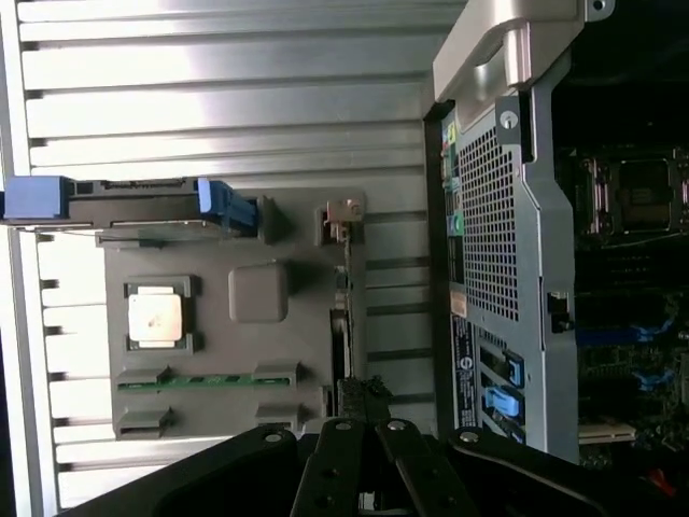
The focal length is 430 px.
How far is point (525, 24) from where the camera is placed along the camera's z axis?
0.651 feet

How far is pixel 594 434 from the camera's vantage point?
34.6 cm

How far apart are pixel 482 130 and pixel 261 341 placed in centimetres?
23.7

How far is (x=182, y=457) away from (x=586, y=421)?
1.143 feet

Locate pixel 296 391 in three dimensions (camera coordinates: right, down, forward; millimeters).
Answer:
(-40, 110, 362)

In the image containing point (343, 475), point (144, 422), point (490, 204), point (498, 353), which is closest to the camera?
point (343, 475)

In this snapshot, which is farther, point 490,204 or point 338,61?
point 338,61

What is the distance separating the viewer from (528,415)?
0.217 meters

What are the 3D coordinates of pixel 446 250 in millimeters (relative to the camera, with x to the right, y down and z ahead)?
(85, -11, 350)

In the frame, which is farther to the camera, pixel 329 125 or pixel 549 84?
pixel 329 125

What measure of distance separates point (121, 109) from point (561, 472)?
1.311ft

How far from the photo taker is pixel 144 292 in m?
0.342

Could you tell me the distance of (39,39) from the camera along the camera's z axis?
0.356m

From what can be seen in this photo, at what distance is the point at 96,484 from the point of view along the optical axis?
14.48 inches

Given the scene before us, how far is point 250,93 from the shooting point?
36.0cm

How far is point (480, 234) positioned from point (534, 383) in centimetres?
10.3

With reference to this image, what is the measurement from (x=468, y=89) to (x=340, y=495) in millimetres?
269

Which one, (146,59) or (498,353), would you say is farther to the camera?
(146,59)

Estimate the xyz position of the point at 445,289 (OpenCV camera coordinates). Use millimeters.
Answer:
(84, 21, 352)

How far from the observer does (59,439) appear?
1.200ft

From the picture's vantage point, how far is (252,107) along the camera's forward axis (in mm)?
360

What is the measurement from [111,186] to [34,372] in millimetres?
257

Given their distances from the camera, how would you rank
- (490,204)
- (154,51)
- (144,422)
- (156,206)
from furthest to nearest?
(154,51)
(144,422)
(490,204)
(156,206)
